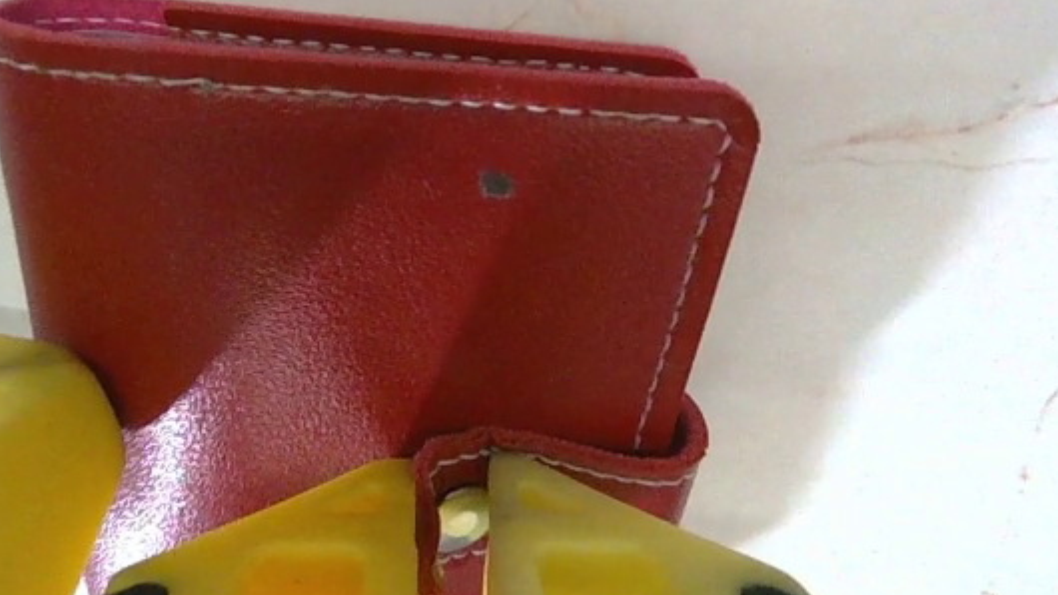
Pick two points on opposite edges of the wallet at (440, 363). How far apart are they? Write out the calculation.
Real size ≈ 7.2 cm
Opposite edges: (33, 323), (682, 387)
Size in the image = √((682 - 33)² + (387 - 323)²) = 652 px
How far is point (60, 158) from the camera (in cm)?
7.4
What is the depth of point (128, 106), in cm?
7.1
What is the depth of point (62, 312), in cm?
8.3
